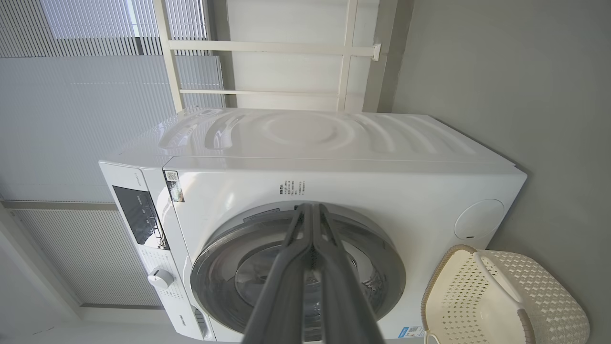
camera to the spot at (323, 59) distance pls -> Maybe 105.1 centimetres.
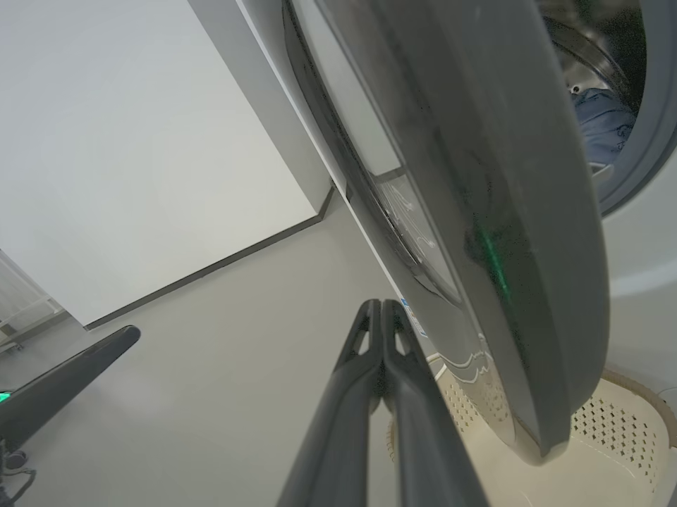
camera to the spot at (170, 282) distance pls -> Maybe 194.9 centimetres.
